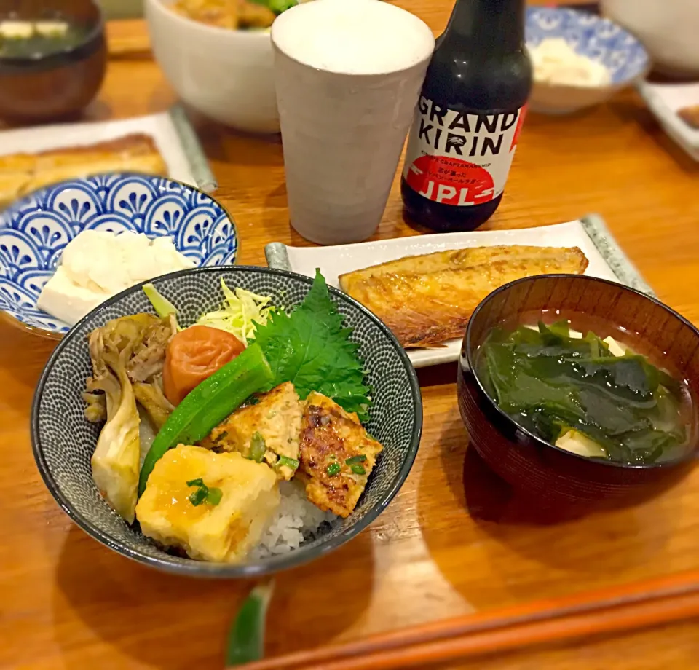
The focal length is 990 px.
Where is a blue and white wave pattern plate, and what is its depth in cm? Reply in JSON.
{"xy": [590, 39], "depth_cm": 63.0}
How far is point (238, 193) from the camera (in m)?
0.526
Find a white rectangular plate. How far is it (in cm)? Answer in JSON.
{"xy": [431, 244], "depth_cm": 48.8}
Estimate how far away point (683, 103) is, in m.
0.597
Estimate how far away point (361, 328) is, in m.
0.405
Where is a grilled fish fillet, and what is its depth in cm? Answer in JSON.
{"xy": [448, 286], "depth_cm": 45.0}
